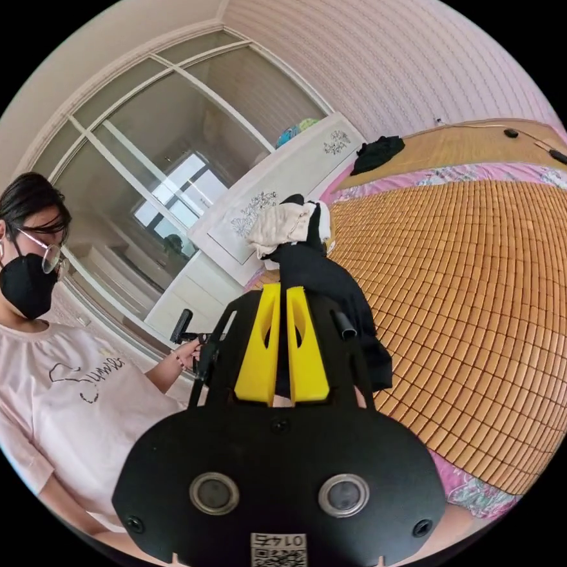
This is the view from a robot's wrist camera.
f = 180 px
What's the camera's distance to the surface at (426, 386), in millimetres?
Approximately 244 millimetres
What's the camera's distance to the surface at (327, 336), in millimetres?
Approximately 79 millimetres
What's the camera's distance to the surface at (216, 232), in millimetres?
Approximately 1184 millimetres
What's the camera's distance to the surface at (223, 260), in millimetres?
Approximately 1254 millimetres
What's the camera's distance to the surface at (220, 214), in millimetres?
Approximately 1168 millimetres
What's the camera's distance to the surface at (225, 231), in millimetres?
Approximately 1208 millimetres
